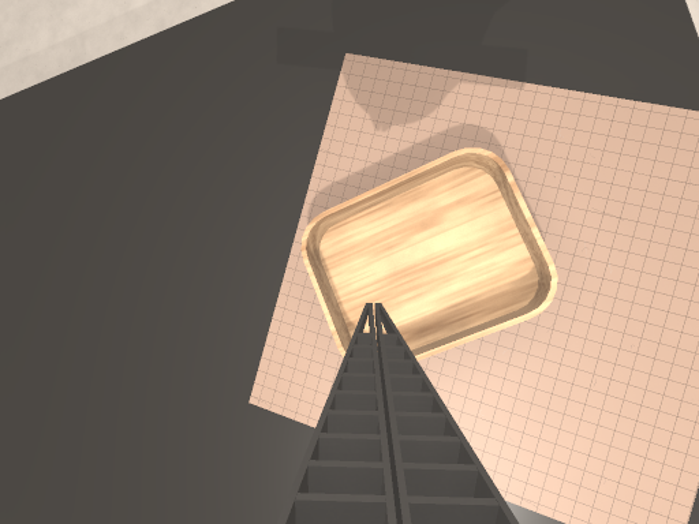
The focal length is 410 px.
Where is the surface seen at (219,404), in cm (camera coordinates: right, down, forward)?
(-11.6, 12.6, 36.4)

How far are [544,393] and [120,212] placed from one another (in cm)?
40.4

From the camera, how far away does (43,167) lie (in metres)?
0.416

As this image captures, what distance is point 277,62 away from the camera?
1.205 feet

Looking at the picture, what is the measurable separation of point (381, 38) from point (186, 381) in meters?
0.346

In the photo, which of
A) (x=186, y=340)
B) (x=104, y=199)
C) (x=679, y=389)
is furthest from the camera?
(x=104, y=199)

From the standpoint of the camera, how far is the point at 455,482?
0.280 feet

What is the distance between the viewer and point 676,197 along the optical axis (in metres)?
0.295

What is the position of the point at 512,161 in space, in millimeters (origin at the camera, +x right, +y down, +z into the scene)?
(127, -78, 320)

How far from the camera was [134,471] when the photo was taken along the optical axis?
378mm

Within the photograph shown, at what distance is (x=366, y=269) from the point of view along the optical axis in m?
0.337

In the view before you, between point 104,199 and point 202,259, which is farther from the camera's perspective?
point 104,199

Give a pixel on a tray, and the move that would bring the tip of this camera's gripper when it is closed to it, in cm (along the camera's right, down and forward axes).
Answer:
(433, 255), offset (5.7, -2.3, 16.1)

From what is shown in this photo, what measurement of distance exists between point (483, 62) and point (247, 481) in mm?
402

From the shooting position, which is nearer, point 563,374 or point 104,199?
point 563,374

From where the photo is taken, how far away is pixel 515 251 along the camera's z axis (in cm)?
31.4

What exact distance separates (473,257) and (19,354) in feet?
1.467

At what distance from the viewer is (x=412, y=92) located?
33.9 centimetres
